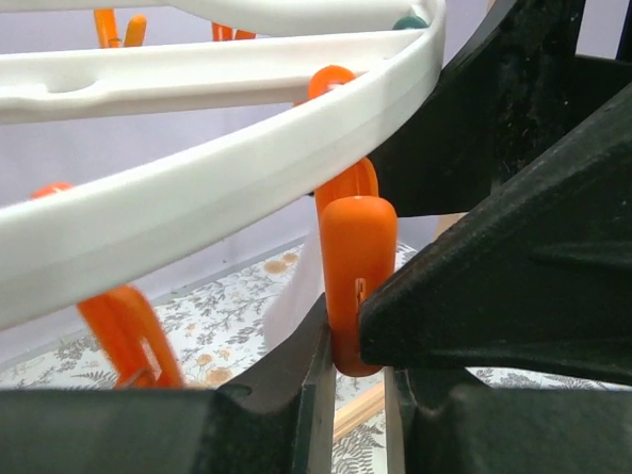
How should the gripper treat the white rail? It should avoid pushing hard against the rail, since that could make the whole frame swing or shift.
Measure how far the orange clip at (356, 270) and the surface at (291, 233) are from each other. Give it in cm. 81.1
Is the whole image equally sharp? No, the piece at the lower left looks blurry while the parts near the center are fairly sharp.
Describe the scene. A white plastic frame with curved rails and several orange pieces hangs close to the camera. Black gripper fingers reach in from the right, with one tip touching an orange piece. Behind them are a pale wall and a light surface with a floral pattern.
